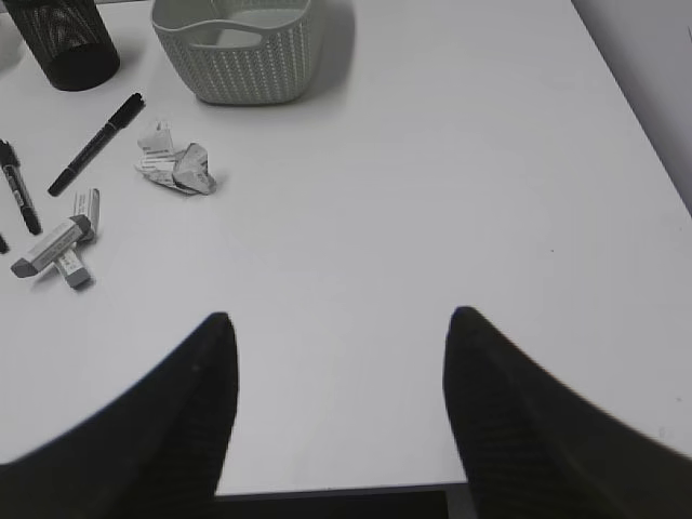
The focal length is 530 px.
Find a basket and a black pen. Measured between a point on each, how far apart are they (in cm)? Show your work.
Basket: pixel (236, 51), depth ≈ 47.1 cm
Black pen: pixel (133, 105), depth ≈ 54.1 cm
Difference in the image plane ≈ 12.2 cm
Depth difference = 54.1 - 47.1 = 7.0 cm
Straight-line distance = √(difference in the image plane² + depth difference²) = √(12.2² + 7.0²) = 14.1 cm
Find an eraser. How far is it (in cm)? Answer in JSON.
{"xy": [58, 240], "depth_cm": 41.7}
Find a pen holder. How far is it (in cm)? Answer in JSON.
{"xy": [63, 31], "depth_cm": 52.6}
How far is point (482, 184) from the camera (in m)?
0.451
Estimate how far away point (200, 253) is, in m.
0.427
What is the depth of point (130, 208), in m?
0.463
